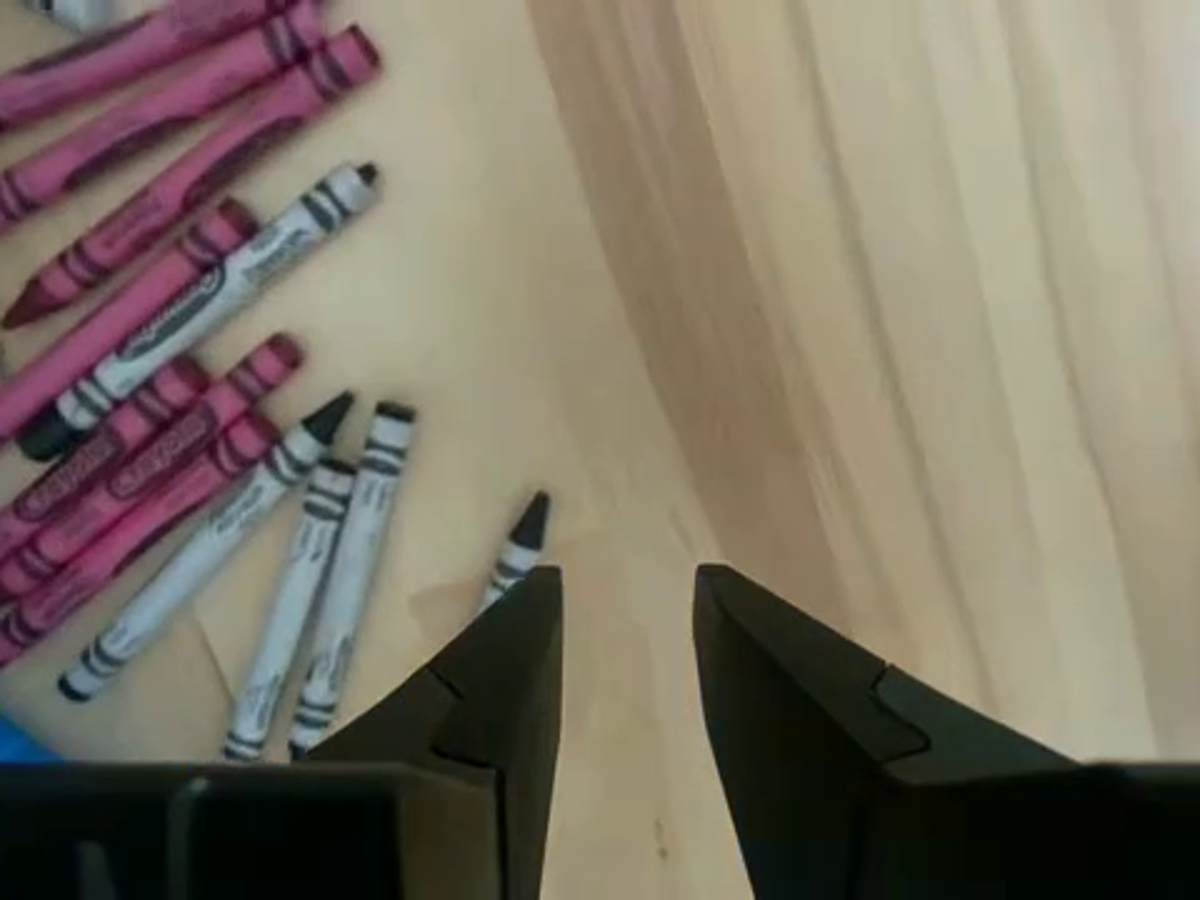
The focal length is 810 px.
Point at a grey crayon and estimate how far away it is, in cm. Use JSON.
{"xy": [296, 453], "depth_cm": 16.6}
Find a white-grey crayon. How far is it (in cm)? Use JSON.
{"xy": [311, 541], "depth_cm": 17.1}
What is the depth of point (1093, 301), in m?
0.17
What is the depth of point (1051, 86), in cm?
16.3
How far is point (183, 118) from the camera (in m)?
0.15
